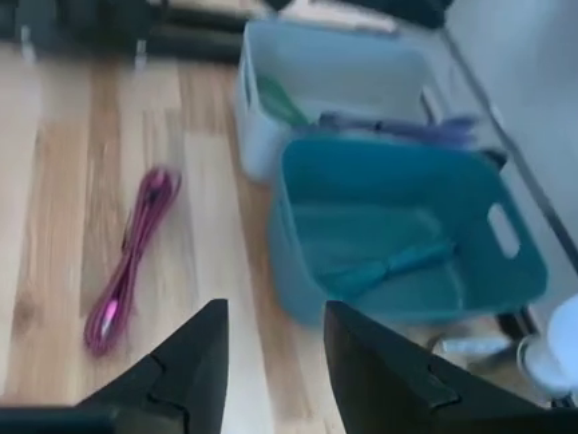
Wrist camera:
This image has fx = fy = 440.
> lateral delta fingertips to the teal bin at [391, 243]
right: 13.1 centimetres
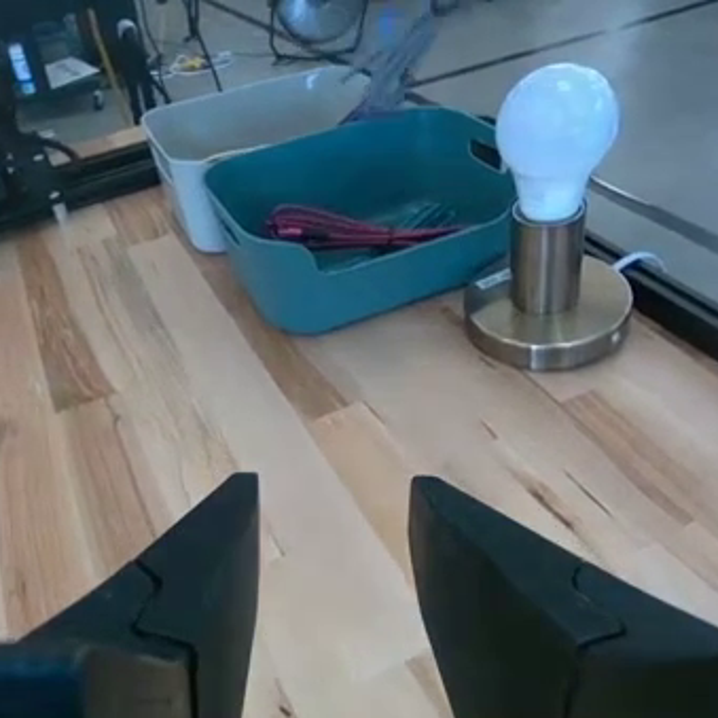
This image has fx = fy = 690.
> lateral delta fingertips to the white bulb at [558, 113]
right: 12.8 centimetres
